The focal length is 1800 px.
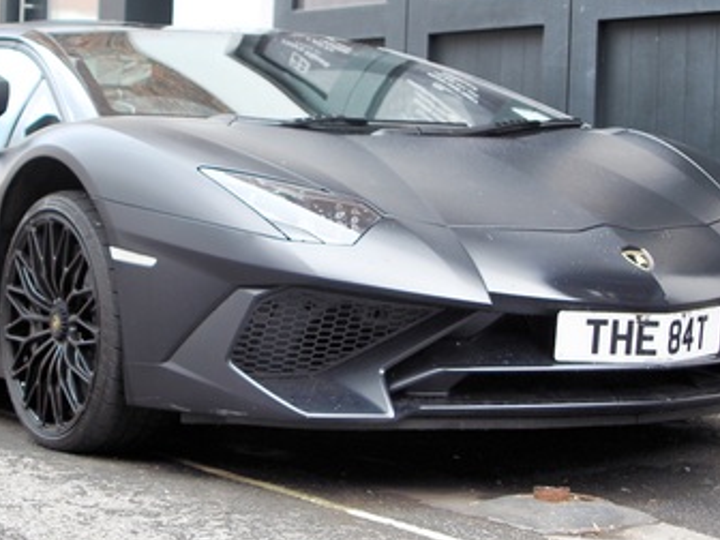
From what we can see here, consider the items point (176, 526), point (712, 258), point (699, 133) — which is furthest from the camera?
point (699, 133)

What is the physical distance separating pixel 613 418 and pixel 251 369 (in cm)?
88

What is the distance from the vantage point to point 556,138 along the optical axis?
16.7 feet

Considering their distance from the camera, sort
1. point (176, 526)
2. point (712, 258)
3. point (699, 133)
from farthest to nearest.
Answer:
1. point (699, 133)
2. point (712, 258)
3. point (176, 526)

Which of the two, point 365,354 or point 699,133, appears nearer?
point 365,354

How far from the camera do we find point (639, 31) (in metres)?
7.77

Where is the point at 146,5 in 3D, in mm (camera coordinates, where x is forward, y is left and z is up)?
(11513, 1373, 1707)

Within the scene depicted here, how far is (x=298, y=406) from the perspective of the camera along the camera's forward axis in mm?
4141

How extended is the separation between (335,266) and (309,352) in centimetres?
23

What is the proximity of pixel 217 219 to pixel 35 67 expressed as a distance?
4.51 ft

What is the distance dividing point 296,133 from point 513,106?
3.65 ft

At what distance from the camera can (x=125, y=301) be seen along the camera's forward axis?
443 cm

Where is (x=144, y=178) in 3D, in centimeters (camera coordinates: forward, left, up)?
(446, 54, 23)

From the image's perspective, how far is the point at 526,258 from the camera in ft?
14.0

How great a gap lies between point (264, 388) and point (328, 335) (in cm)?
19

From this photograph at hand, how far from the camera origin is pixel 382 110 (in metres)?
5.18

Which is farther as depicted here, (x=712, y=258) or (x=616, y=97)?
(x=616, y=97)

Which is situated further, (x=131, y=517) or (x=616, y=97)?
(x=616, y=97)

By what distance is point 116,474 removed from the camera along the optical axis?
4.47m

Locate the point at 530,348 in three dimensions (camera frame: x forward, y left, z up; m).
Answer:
(4.26, -0.40, -0.18)

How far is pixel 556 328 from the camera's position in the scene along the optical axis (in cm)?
423

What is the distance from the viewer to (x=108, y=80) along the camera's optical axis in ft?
16.8

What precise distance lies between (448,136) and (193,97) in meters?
0.72
